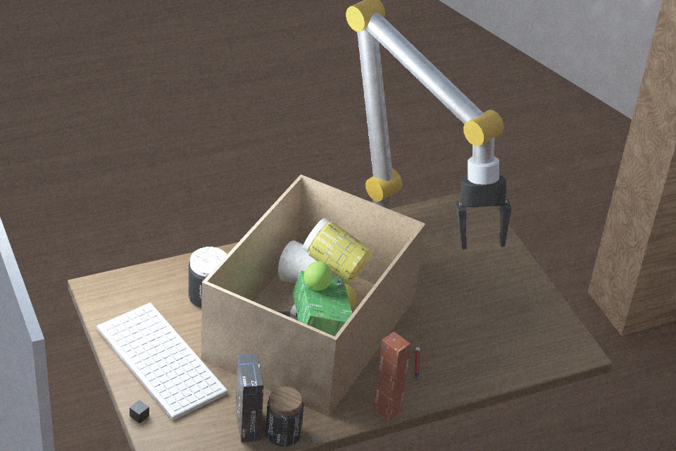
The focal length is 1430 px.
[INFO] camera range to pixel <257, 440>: 2.81 m
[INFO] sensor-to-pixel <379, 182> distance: 3.16 m
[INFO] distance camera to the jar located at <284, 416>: 2.74 m
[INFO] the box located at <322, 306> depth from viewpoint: 2.90 m
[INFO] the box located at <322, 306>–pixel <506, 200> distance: 0.45 m
